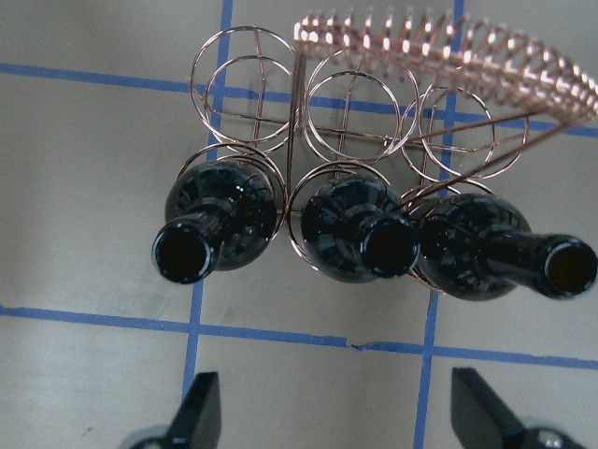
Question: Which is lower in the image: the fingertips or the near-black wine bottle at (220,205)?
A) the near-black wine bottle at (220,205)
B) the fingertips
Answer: B

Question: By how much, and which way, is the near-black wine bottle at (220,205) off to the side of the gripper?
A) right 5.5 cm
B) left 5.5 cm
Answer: B

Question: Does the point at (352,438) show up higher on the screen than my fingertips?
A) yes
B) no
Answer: B

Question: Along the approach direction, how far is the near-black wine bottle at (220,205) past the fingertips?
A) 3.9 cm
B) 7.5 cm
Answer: B

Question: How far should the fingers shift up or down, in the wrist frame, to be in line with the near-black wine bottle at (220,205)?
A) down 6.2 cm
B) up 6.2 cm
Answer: B

